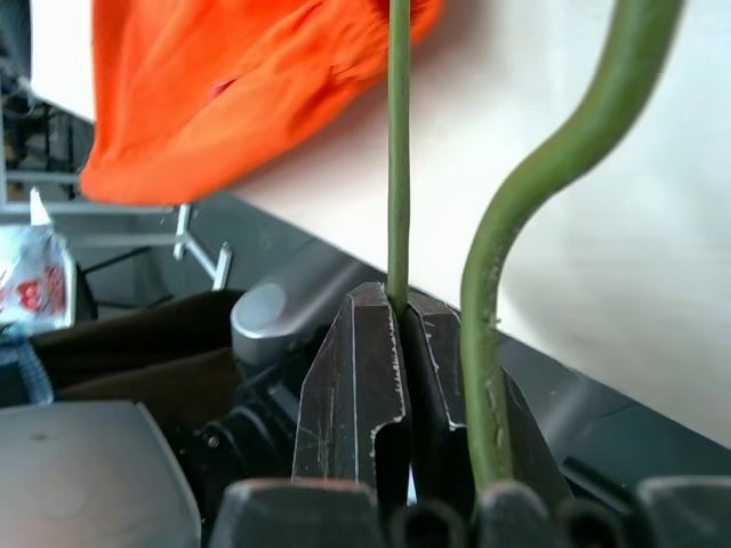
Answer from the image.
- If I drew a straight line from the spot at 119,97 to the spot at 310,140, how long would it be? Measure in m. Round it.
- The distance is about 0.20 meters.
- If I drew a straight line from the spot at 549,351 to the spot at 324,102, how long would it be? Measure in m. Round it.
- The distance is about 0.11 meters.
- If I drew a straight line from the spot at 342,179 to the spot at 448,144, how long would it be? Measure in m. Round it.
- The distance is about 0.05 meters.
